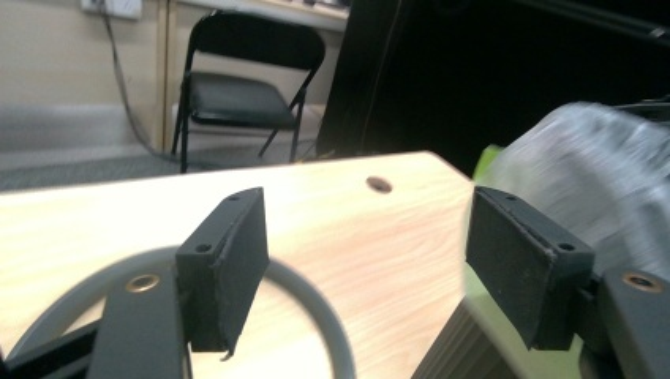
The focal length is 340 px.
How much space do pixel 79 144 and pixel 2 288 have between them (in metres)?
1.459

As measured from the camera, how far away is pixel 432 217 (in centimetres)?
58.2

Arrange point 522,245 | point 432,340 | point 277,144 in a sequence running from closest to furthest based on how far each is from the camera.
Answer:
point 522,245
point 432,340
point 277,144

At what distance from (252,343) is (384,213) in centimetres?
30.0

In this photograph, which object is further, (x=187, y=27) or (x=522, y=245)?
(x=187, y=27)

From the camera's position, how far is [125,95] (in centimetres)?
132.8

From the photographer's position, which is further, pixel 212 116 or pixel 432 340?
pixel 212 116

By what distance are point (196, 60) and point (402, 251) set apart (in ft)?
4.380

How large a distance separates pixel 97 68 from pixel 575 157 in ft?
4.997

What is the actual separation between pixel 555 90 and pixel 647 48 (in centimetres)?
24.8

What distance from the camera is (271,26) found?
3.433ft

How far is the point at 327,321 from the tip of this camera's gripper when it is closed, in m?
0.266

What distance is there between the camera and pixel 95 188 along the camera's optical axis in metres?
0.411

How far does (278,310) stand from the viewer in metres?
0.349

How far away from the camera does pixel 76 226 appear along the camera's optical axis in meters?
0.359

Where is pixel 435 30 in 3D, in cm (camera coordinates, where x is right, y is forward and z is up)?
(43.9, 150.5, 70.0)

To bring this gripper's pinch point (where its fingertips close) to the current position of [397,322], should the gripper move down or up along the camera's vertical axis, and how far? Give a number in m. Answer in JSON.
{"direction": "down", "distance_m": 0.141}

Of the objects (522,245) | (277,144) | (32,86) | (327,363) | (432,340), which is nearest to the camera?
(522,245)

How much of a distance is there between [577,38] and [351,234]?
1.137 metres

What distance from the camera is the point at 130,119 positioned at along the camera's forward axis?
1450 millimetres

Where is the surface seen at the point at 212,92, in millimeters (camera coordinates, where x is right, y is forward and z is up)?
(-466, 1290, 367)

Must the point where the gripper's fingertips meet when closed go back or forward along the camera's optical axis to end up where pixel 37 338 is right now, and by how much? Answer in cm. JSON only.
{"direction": "forward", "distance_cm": 14.6}

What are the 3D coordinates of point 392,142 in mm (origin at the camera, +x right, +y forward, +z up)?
(294, 1774, 241)

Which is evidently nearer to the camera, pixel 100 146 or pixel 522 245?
pixel 522 245

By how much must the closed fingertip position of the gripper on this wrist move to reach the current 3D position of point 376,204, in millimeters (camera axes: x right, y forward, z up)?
(58, 451, -17)

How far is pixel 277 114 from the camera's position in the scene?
1.311m

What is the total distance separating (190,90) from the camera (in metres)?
1.243
